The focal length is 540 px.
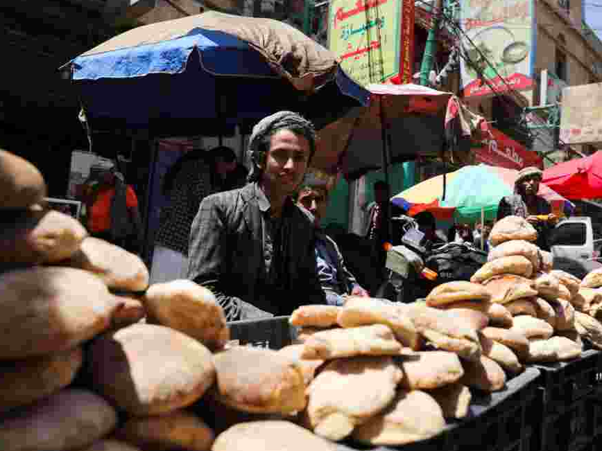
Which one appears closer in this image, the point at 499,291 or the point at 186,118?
the point at 499,291

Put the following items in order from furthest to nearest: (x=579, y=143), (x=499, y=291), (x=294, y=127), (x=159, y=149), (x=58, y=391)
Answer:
(x=579, y=143), (x=159, y=149), (x=294, y=127), (x=499, y=291), (x=58, y=391)

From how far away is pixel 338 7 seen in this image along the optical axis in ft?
32.3

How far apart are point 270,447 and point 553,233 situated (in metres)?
5.19

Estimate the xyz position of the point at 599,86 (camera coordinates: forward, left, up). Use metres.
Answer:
(16.90, -9.48, 4.41)

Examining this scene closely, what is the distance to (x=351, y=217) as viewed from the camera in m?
12.0

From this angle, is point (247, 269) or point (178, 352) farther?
point (247, 269)

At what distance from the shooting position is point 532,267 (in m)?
2.07

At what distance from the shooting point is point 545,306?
2.01 metres

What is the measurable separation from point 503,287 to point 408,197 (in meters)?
7.31

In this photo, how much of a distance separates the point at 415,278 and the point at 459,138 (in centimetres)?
170

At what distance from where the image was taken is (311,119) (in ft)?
15.7

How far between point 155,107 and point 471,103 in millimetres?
14912

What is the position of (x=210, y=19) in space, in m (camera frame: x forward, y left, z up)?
(3.91, 0.65, 1.49)

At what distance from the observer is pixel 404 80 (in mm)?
9405

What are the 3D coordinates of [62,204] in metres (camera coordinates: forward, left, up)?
(5.08, 2.21, 0.19)

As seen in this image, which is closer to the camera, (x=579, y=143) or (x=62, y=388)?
(x=62, y=388)

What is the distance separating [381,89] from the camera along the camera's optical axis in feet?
17.0

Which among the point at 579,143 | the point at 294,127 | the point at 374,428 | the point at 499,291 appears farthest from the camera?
the point at 579,143

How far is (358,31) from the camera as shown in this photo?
9568mm

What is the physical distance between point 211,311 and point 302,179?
5.06 feet

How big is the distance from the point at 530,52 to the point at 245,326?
14.3 metres

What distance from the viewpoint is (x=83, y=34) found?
7477 millimetres
